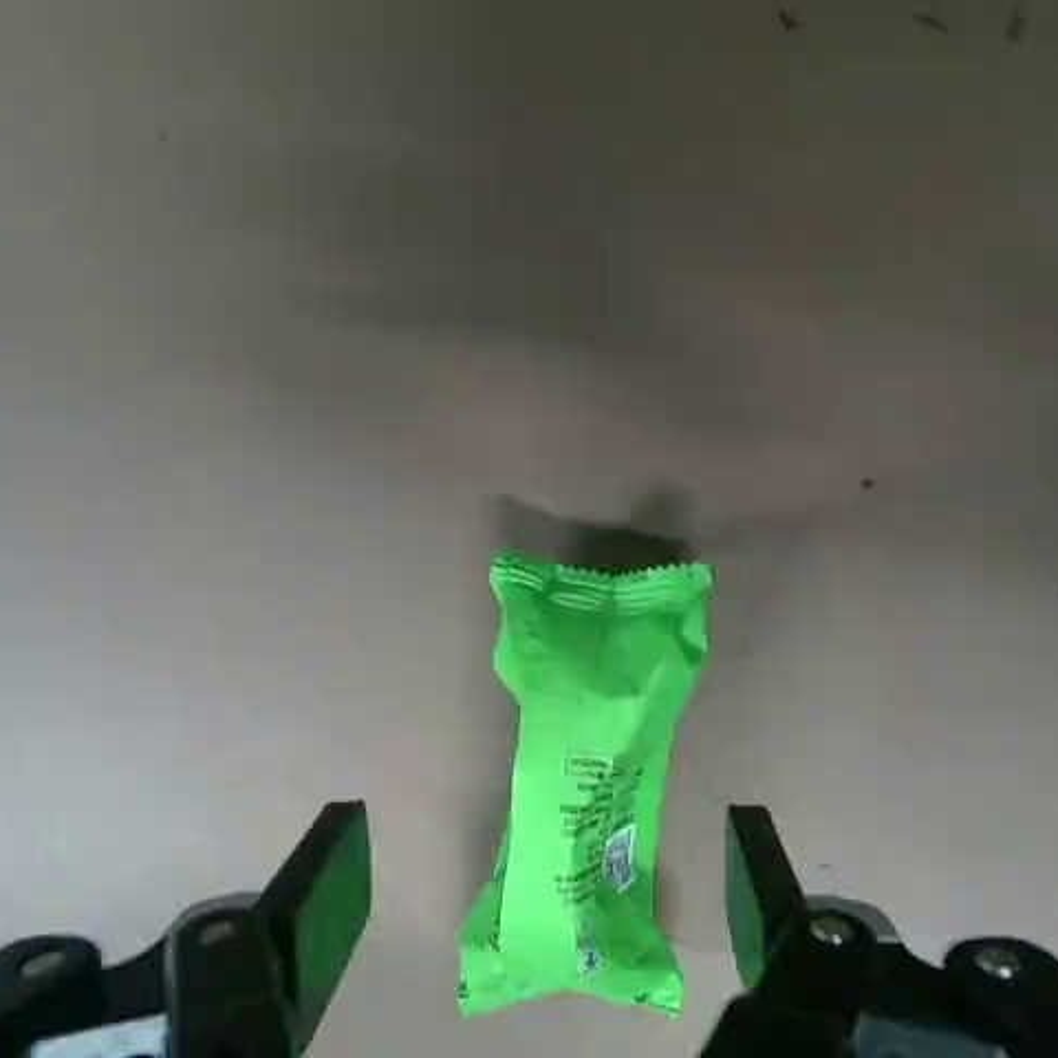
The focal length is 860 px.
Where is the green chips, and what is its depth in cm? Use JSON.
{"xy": [585, 783], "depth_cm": 18.6}
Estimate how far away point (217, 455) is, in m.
0.249
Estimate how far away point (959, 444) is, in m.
0.216
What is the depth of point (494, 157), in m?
0.231
